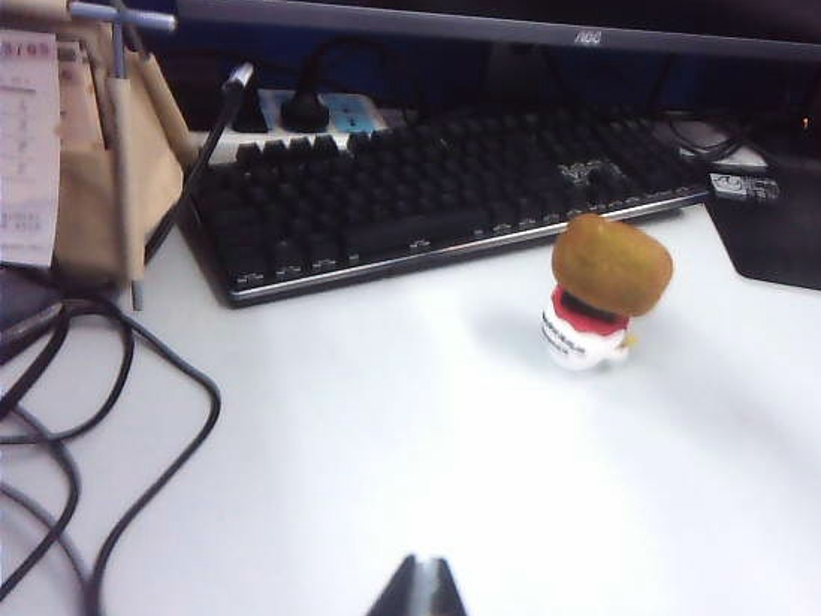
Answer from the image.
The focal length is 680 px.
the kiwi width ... 6.8 cm
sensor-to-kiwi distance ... 38.6 cm
